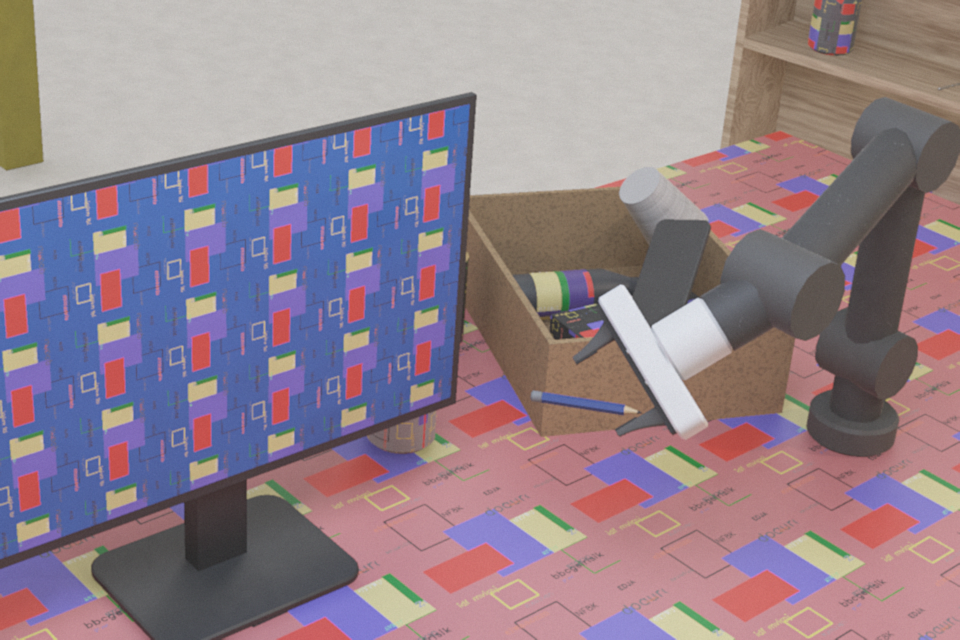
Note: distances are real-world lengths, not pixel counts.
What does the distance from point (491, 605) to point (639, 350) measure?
29.0 centimetres

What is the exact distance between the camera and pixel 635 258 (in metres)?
2.250

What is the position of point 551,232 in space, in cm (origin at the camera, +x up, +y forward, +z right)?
(11.7, 219.3, 9.5)

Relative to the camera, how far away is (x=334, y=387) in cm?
158.5

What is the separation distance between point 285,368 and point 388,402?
0.146 m

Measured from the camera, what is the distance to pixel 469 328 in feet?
6.797

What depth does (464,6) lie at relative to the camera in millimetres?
6053

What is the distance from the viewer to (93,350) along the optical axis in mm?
1384

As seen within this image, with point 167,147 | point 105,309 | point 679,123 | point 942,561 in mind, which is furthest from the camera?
point 679,123

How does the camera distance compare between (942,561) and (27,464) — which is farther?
(942,561)

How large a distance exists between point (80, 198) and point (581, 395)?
0.708m

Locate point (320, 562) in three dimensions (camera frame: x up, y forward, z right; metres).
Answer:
(-0.237, 1.608, -0.156)

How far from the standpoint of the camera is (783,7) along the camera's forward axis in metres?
2.930

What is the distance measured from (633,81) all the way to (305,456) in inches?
158.34

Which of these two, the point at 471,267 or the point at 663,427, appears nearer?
the point at 663,427

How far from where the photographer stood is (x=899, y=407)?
1968 millimetres

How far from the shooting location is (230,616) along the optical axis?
152.6 cm
